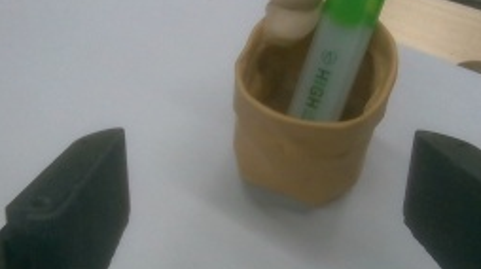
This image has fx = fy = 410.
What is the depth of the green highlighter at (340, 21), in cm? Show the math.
Physical size ≈ 2.3 cm
Opposite edges: (322, 15), (372, 32)
Apparent size = √((372 − 322)² + (32 − 15)²) = 53 px
Depth = focal length × physical size ÷ apparent size = 410 × 2.3 ÷ 53 = 17.8 cm
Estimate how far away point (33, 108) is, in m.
0.266
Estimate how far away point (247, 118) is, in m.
0.172
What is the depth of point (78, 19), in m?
0.316
